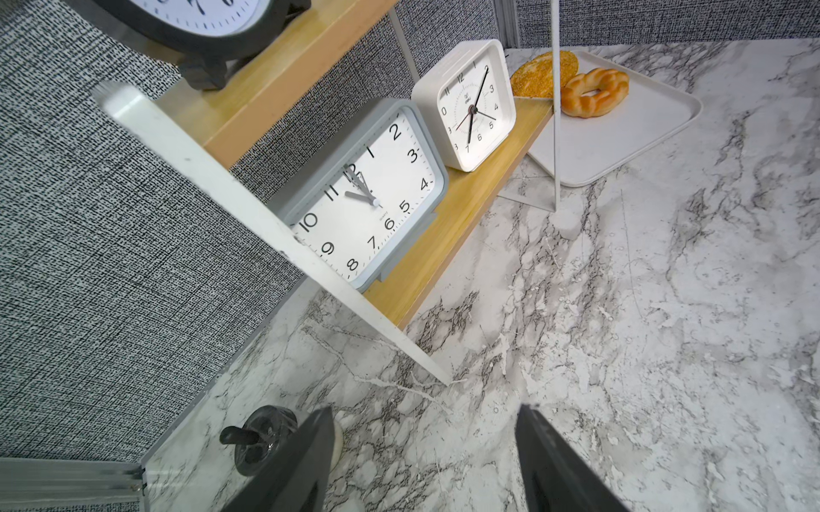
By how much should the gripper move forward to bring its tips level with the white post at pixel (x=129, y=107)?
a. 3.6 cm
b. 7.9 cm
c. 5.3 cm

a. 3.6 cm

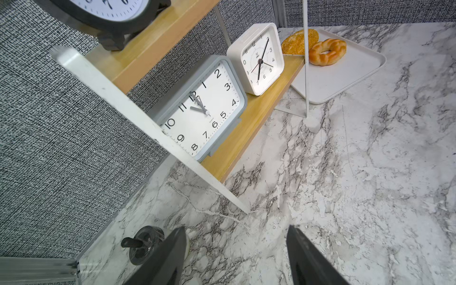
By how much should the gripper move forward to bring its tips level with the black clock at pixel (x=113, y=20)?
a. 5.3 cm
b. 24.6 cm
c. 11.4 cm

c. 11.4 cm

